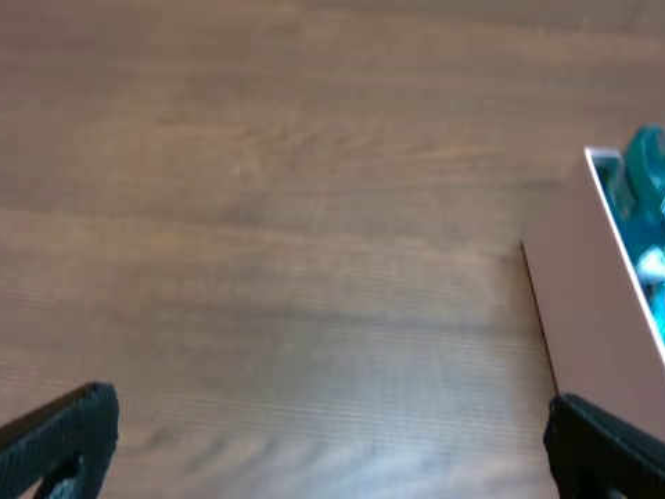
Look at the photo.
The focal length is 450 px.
In the photo, does the bottle seen at (658,196) appear to the left of the hand?
=> no
Along the line the hand is pointing, how far ahead of the fingertips does the bottle seen at (658,196) lie? Round it.
=> 15 centimeters
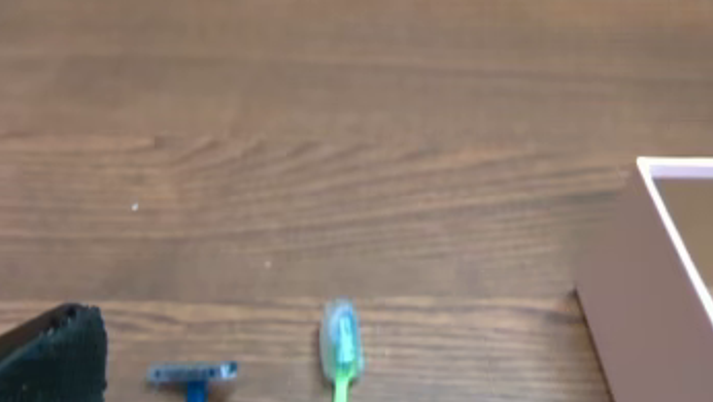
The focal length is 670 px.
In the photo, does the green-and-white toothbrush appear to the left of the hand?
=> yes
Along the line the hand is pointing, how far ahead of the fingertips does the green-and-white toothbrush lie? Round it.
=> 16 centimeters
